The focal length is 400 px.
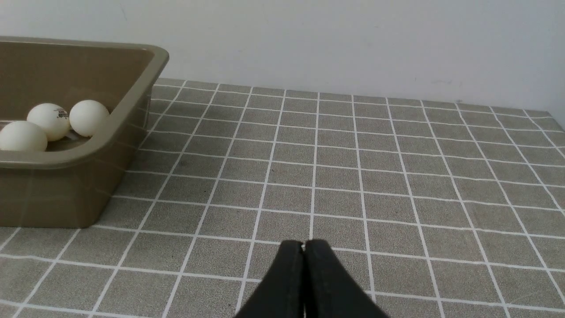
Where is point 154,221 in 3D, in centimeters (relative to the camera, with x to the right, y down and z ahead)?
(-12.0, 4.8, 35.2)

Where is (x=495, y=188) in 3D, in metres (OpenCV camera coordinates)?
(0.211, 0.023, 0.416)

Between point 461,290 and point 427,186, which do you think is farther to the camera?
point 427,186

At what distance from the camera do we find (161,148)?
1.459 feet

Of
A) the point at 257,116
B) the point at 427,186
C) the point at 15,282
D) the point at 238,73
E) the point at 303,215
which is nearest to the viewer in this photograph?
the point at 15,282

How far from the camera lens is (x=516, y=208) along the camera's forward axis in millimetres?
392

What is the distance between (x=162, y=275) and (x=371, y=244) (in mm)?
171

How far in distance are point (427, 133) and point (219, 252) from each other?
0.310m

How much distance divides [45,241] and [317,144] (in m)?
0.284

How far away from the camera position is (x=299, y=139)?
0.476m

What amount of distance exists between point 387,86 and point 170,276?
1.325 ft

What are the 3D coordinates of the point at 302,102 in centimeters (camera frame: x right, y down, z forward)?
(1.6, -8.8, 55.5)

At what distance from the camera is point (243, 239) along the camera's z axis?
339 mm

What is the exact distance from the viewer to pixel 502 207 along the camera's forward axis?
1.285 feet

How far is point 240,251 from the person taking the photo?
0.329 metres

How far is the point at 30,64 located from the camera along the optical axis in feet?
1.417

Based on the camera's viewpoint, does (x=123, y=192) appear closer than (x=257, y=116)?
Yes

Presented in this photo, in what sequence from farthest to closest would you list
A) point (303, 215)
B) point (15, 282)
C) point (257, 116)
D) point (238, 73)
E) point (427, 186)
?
point (238, 73) → point (257, 116) → point (427, 186) → point (303, 215) → point (15, 282)

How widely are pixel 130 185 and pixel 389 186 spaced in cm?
25.7

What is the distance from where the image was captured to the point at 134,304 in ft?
0.930

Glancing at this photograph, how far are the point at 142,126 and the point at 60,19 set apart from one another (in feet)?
0.874

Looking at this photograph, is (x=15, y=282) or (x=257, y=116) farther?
(x=257, y=116)

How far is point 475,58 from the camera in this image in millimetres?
538
